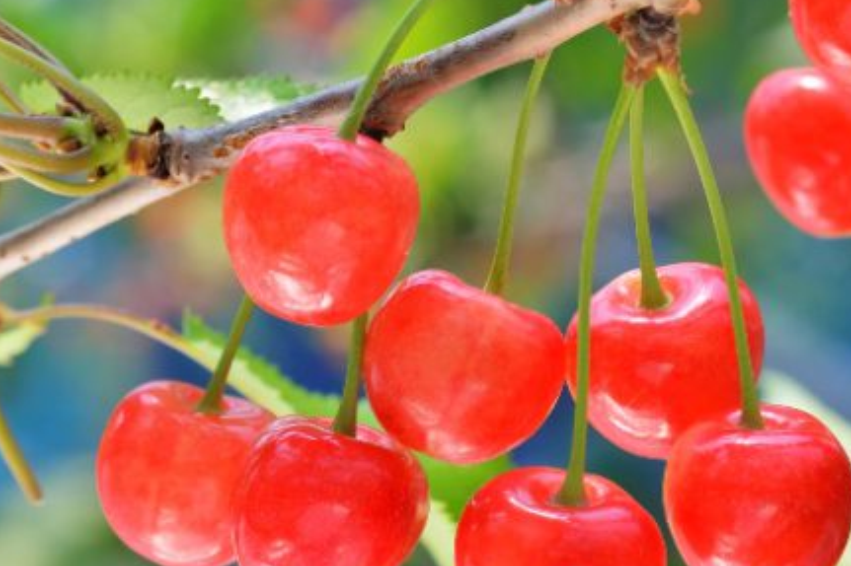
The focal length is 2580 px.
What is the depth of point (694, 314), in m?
0.31
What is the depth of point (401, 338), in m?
0.30
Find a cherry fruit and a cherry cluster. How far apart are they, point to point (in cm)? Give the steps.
Cherry fruit: pixel (761, 505), depth ≈ 29.4 cm
Cherry cluster: pixel (476, 409), depth ≈ 29.9 cm
Difference in the image plane ≈ 3.4 cm
Depth difference = 29.9 - 29.4 = 0.5 cm
Straight-line distance = √(difference in the image plane² + depth difference²) = √(3.4² + 0.5²) = 3.4 cm
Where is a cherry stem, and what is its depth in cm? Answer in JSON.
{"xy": [583, 312], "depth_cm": 30.4}
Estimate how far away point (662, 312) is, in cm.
31.7
